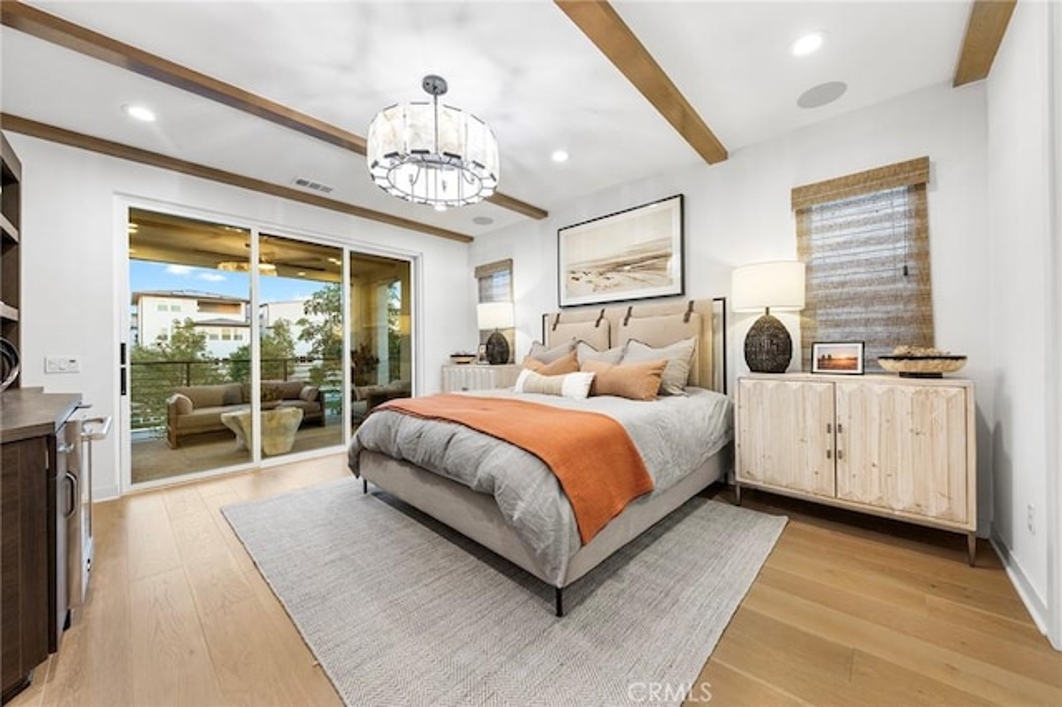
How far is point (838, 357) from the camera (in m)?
2.723
